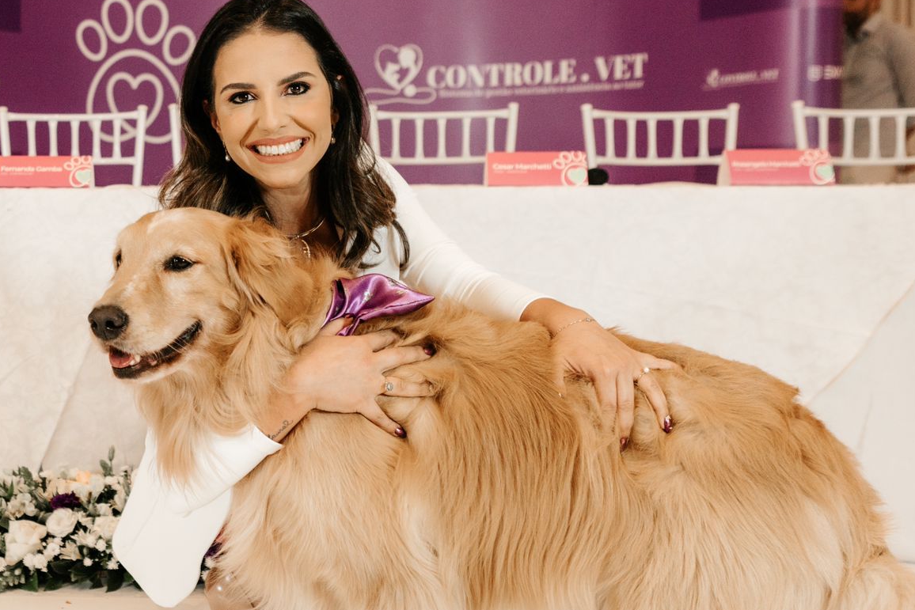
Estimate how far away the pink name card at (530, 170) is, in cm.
303.3
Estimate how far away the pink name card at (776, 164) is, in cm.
294.5
